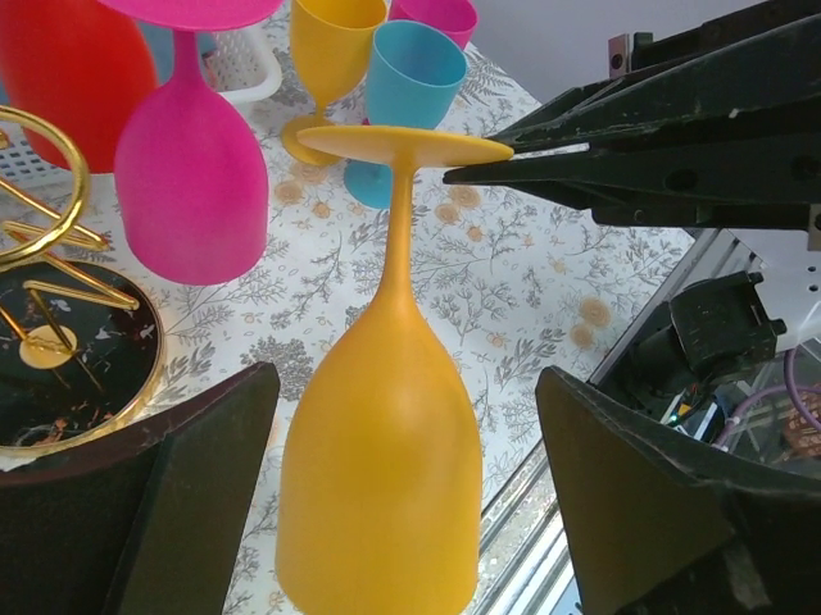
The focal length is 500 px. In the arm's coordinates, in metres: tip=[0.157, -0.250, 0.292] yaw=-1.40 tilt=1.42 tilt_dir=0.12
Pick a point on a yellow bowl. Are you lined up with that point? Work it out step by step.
Yellow bowl: at (385, 436)
Where the gripper would land, going straight down: (385, 396)
Offset right in the picture ≈ 0.001 m
Offset up in the picture ≈ -0.011 m
Picture right, in the arm's axes = (cos(yaw), sin(yaw)) = (cos(-1.40), sin(-1.40)) = (0.170, -0.985)
Picture up, in the arm's axes = (-sin(yaw), cos(yaw)) = (0.985, 0.170)
Move = offset right × picture right + offset up × picture up = 0.001 × (0.170, -0.985) + (-0.011) × (0.985, 0.170) = (-0.011, -0.003) m
Target = tip + move = (0.157, -0.250) + (-0.011, -0.003) = (0.146, -0.253) m
Distance to move = √((-0.011)² + (-0.003)²) = 0.011 m
Lined up (within 0.02 m)? 0.011 < 0.02, so yes
